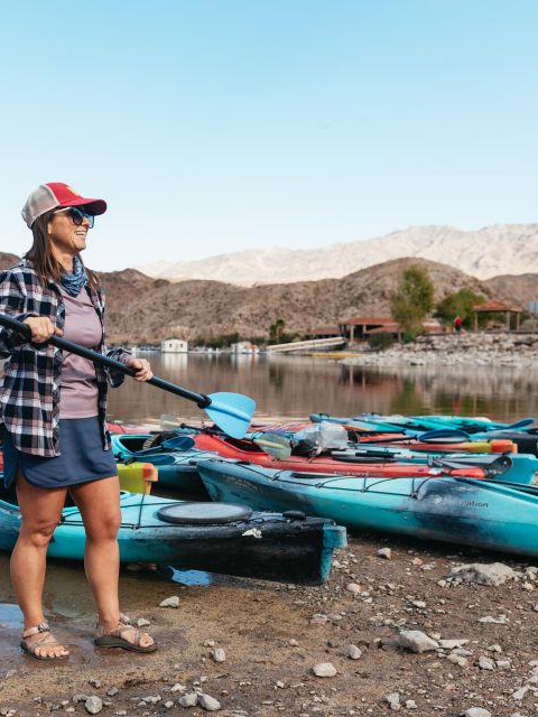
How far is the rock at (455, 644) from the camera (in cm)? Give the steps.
Edges: (438, 643), (469, 642)
Real span ≈ 20.0 cm
Span in pixels = √((469 − 438)² + (643 − 642)²) = 31 px
Focal length ≈ 770 px
Distance from the camera = focal length × real span / span in pixels = 770 × 20.0 / 31 = 496.8 cm
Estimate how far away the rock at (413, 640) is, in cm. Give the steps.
Edges: (392, 637), (439, 646)
Real span ≈ 29.5 cm
Span in pixels = √((439 − 392)² + (646 − 637)²) = 48 px
Distance from the camera = focal length × real span / span in pixels = 770 × 29.5 / 48 = 473.2 cm
